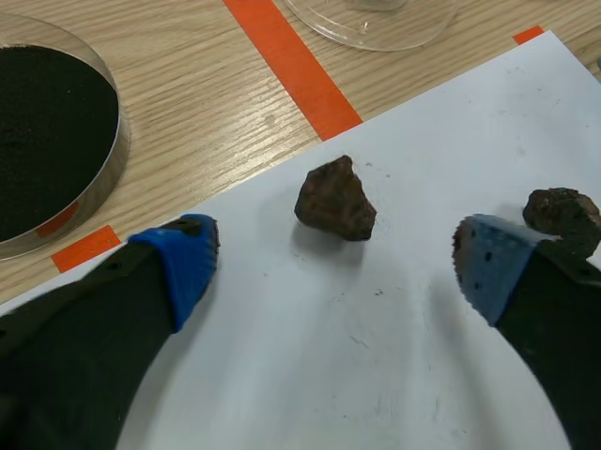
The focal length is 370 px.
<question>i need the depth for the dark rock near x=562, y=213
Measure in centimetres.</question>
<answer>12.7 centimetres.</answer>
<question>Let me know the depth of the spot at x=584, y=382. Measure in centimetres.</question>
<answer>7.6 centimetres.</answer>
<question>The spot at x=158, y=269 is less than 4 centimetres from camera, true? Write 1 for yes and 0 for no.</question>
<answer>0</answer>
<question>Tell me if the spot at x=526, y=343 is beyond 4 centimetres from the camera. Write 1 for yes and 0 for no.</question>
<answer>1</answer>
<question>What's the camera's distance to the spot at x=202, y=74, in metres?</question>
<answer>0.145 metres.</answer>
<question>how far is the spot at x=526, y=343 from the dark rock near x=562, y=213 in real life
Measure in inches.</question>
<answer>2.3 inches.</answer>
